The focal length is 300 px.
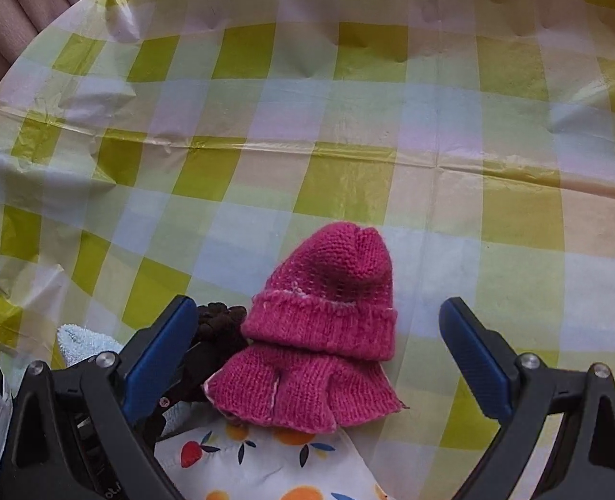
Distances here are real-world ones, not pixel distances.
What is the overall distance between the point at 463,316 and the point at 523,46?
214 millimetres

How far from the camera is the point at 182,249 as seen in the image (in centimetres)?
19.6

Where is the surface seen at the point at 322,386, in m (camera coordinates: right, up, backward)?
(0.005, -0.050, -0.099)

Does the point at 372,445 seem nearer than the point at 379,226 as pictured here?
Yes

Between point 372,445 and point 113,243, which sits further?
point 113,243

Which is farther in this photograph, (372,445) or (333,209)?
(333,209)

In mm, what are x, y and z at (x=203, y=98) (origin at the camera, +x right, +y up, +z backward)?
(-95, 131, -225)

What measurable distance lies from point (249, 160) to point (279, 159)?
0.96 inches

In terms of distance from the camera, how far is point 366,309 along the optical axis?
0.366ft

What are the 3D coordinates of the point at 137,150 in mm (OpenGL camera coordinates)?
(-164, 89, -236)

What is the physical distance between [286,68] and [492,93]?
162 millimetres

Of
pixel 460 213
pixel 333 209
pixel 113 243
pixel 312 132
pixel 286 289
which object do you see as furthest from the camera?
pixel 113 243

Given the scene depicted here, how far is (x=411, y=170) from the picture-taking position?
0.16 metres

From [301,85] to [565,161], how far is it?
202 millimetres

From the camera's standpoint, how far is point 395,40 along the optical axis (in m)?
0.18

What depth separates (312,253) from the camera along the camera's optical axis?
11.6cm

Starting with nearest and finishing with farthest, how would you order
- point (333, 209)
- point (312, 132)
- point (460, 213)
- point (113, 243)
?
point (460, 213) < point (333, 209) < point (312, 132) < point (113, 243)

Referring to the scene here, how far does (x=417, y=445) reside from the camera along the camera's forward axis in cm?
11.4

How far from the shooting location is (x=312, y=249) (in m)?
0.12

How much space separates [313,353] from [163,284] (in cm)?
13.5

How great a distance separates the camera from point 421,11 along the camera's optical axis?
161 mm

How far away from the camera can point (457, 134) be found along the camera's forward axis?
6.30 inches

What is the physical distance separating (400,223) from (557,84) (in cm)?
16.8
